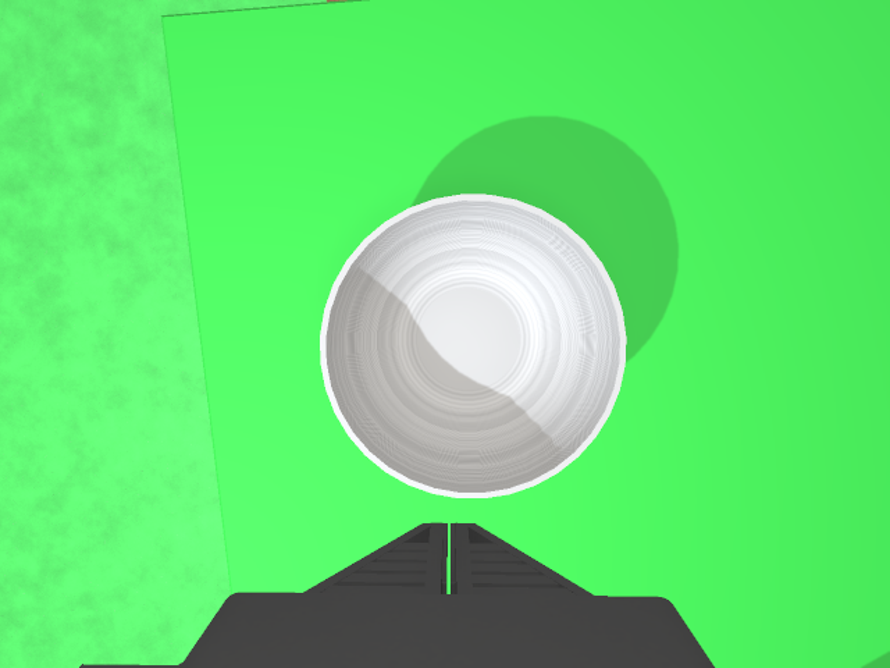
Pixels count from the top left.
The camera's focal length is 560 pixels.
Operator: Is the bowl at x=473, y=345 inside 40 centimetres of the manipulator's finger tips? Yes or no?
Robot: Yes
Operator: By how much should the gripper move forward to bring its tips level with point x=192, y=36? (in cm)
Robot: About 21.5 centimetres
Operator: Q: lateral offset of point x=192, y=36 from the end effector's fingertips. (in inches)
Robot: Left by 5.6 inches
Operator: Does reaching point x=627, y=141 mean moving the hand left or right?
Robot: Right
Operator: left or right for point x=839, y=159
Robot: Right
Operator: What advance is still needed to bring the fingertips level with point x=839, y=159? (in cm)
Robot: About 21.9 centimetres
